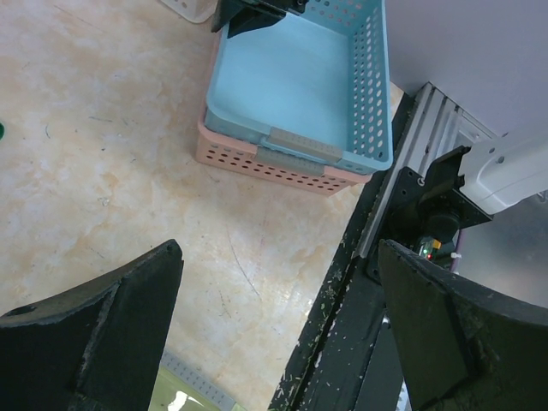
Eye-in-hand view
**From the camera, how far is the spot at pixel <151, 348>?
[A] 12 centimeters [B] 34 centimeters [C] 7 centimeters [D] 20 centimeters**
[A] 12 centimeters

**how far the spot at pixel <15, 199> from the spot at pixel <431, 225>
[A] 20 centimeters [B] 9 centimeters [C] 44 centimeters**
[C] 44 centimeters

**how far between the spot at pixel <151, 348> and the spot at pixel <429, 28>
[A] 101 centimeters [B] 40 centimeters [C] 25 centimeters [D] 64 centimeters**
[D] 64 centimeters

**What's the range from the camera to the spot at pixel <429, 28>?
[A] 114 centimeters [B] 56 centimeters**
[B] 56 centimeters

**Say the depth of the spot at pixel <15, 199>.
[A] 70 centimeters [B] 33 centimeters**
[B] 33 centimeters

